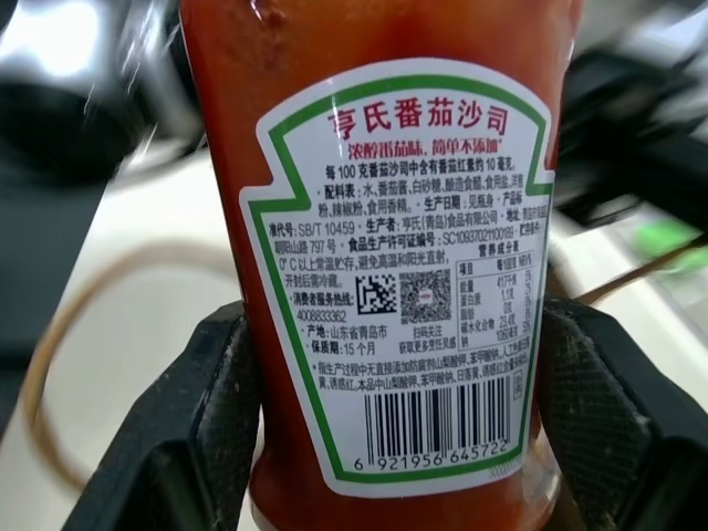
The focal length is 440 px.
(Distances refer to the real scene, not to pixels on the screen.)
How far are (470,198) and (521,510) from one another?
55 millimetres

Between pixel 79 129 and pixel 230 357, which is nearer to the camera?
pixel 230 357

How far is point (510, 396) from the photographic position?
0.236 ft

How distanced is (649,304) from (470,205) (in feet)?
1.625

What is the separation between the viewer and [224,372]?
0.068 metres

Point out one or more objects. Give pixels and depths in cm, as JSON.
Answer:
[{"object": "white label", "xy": [409, 288], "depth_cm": 6.3}]

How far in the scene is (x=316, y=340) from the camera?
0.218 ft

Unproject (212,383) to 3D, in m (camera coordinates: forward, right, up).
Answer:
(0.065, -0.020, -0.017)

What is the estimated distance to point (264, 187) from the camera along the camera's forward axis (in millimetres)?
63

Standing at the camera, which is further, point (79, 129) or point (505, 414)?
point (79, 129)

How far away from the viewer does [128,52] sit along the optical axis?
0.197 metres

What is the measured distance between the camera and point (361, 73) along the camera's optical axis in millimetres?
58

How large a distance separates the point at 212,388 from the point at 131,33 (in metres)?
0.196

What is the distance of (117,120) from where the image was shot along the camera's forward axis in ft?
0.687

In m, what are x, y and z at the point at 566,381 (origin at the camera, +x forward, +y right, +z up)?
(0.075, 0.038, -0.020)

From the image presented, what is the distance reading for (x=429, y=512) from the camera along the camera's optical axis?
0.234 ft

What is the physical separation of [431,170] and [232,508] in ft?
0.199

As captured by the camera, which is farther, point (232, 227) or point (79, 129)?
point (79, 129)
